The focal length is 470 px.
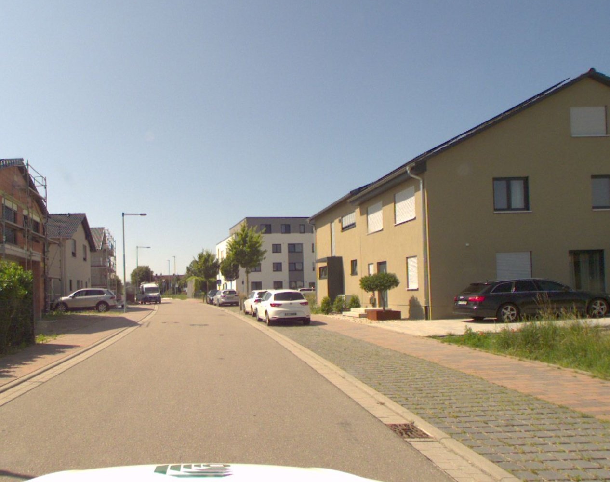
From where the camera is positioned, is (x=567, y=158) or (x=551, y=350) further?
(x=567, y=158)

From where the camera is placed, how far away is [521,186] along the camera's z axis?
21641mm

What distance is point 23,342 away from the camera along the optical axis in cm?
1037

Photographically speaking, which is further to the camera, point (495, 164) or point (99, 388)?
point (495, 164)

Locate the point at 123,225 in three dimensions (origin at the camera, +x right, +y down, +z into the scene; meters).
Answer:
(-11.75, -1.10, 28.63)

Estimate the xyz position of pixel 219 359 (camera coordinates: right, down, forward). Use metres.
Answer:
(-1.88, 2.55, 9.91)

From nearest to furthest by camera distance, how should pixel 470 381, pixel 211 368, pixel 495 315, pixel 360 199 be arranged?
pixel 470 381
pixel 211 368
pixel 495 315
pixel 360 199

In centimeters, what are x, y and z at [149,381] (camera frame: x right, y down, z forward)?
(-256, 229, 723)

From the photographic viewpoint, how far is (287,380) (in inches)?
309

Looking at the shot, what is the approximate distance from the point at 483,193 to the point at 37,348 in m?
17.3

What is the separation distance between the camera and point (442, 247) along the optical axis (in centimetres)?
2002

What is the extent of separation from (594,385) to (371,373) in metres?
2.97

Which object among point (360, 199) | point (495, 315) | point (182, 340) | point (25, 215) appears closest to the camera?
point (182, 340)

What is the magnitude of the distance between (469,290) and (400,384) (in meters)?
11.2

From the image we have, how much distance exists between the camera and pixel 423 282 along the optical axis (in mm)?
20273

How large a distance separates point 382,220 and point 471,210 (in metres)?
4.51

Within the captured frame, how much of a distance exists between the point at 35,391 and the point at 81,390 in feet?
2.24

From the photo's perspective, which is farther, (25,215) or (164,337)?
(25,215)

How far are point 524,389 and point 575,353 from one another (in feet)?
9.55

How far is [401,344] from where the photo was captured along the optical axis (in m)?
12.5

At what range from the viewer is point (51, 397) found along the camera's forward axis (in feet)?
19.0

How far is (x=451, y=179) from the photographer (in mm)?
20418

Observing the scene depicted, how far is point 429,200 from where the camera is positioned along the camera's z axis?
65.9ft
